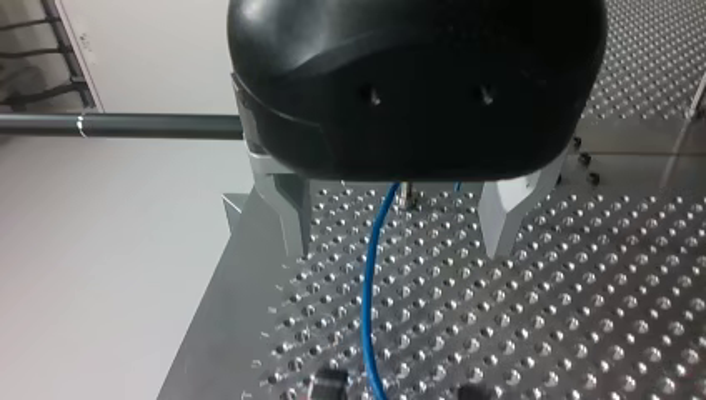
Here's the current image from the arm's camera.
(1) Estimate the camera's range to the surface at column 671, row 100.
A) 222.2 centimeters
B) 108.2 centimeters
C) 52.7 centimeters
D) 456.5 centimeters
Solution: C)
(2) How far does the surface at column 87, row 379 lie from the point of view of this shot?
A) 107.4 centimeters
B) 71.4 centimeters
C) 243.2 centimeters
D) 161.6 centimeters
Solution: A)
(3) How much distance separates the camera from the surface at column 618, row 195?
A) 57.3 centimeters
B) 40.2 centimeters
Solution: B)
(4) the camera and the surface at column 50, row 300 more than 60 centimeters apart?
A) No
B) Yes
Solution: B)
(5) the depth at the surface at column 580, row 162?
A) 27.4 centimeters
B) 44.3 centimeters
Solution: B)
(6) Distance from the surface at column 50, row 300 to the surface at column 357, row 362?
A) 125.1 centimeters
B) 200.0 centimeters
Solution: A)
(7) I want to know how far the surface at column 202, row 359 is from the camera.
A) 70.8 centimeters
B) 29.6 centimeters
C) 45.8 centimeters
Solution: B)
